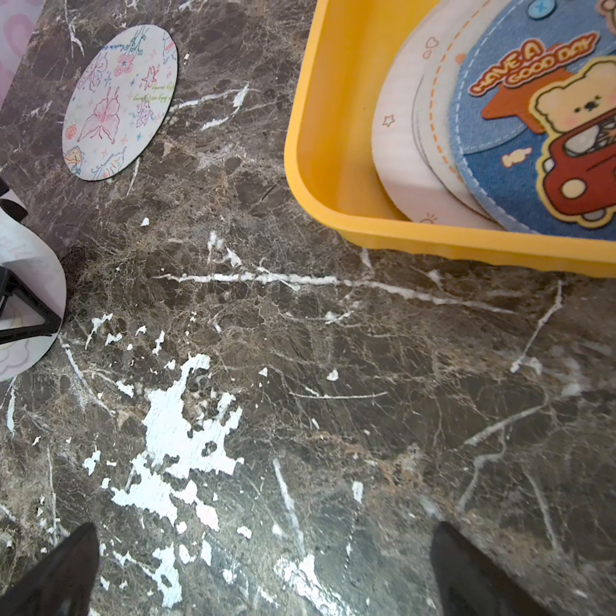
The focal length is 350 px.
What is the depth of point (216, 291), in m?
0.291
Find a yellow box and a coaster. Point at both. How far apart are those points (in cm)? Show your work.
Yellow box: pixel (359, 31), depth ~ 25.1 cm
Coaster: pixel (123, 93), depth ~ 39.3 cm
Offset in the image plane ~ 23.2 cm
Depth offset = 39.3 - 25.1 = 14.2 cm
Straight-line distance = sqrt(offset in the image plane**2 + depth offset**2) = sqrt(23.2**2 + 14.2**2) = 27.2 cm
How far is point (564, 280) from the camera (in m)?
0.196
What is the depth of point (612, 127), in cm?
17.8
